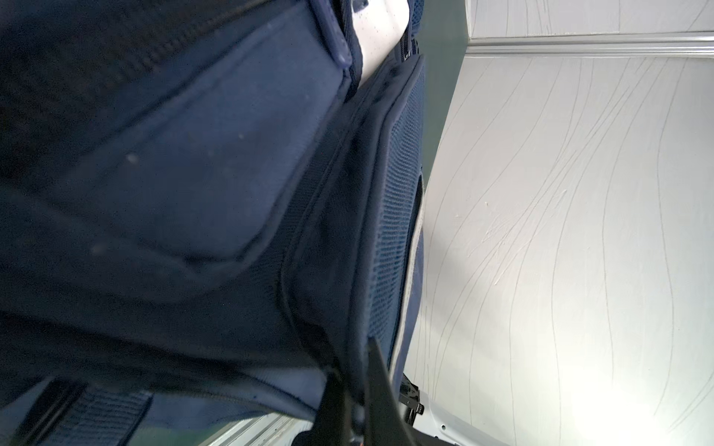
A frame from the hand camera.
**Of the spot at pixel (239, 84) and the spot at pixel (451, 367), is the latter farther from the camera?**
yes

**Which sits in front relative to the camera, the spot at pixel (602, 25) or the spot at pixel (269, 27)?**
the spot at pixel (269, 27)

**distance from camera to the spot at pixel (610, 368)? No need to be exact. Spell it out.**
five hundred thirty-two millimetres

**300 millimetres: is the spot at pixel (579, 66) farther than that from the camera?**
yes

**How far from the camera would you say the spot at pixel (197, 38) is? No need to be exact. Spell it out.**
fifty-eight millimetres

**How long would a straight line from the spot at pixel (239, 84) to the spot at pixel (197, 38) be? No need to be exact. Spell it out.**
twelve millimetres

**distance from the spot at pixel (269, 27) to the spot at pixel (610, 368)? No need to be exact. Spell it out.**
eight hundred fifteen millimetres

